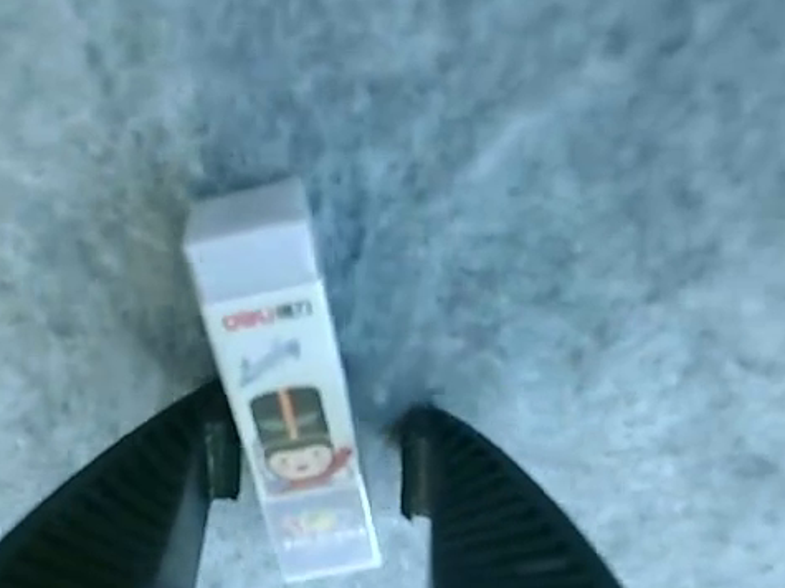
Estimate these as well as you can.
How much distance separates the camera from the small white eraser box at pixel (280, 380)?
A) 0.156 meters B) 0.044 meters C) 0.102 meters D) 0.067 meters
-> C) 0.102 meters
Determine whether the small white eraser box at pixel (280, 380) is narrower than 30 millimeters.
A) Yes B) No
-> A) Yes
